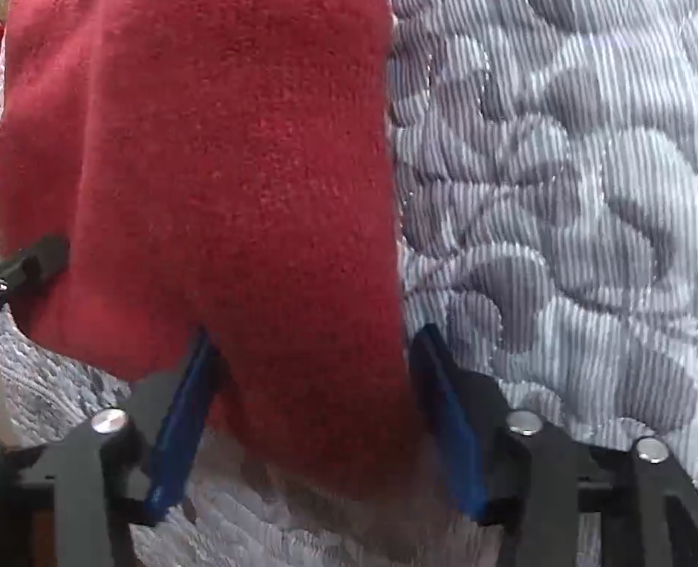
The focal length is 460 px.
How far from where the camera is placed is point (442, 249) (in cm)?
12.3

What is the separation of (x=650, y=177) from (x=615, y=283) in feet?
0.09

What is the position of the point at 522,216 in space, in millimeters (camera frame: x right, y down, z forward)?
(44, -16, 109)

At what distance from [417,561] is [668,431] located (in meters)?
0.10

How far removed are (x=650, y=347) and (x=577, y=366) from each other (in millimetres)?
20

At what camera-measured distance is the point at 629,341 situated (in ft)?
0.32

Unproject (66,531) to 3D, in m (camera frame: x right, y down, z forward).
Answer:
(-0.041, 0.039, 0.052)

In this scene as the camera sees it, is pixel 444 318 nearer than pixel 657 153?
No

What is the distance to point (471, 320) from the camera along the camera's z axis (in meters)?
0.12

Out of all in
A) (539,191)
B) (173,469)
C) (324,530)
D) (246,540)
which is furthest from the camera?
(246,540)

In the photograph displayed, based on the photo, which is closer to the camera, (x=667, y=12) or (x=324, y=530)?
(x=667, y=12)

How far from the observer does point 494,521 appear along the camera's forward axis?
0.07m

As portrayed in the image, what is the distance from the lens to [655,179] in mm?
90

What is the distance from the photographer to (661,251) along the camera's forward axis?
9.2 cm

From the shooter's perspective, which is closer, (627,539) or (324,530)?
(627,539)

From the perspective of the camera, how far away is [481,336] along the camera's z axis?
0.12 meters

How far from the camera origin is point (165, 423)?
0.09m

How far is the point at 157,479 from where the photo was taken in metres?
0.07

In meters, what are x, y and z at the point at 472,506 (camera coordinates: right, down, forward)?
(0.023, 0.041, 0.075)

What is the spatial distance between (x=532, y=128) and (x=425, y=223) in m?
0.04

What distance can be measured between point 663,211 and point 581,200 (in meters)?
0.02

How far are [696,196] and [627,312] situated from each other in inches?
1.32

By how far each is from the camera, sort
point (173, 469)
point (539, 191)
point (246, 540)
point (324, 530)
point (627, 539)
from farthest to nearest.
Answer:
point (246, 540) > point (324, 530) > point (539, 191) > point (173, 469) > point (627, 539)
